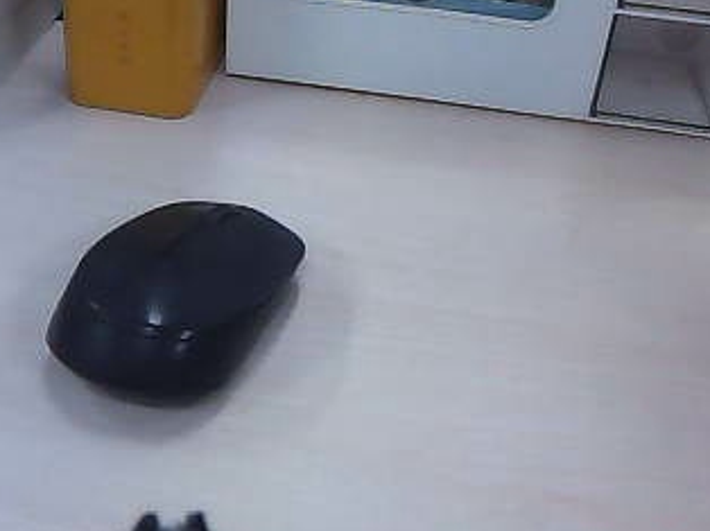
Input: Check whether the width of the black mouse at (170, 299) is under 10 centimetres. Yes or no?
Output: Yes
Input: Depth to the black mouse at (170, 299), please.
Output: 0.306 metres
